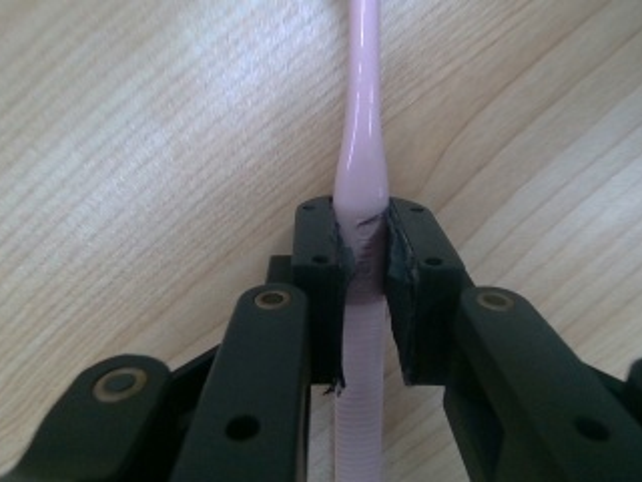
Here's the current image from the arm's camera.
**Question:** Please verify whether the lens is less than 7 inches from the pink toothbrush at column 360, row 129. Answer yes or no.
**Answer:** Yes

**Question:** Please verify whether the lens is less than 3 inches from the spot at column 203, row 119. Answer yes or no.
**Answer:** No

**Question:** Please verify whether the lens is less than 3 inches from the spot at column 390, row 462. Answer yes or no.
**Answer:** No

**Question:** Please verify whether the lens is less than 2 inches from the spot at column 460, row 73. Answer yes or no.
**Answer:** No

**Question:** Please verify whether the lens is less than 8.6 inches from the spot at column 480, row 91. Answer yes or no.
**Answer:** Yes

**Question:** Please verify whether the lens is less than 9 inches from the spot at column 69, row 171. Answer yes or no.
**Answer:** Yes

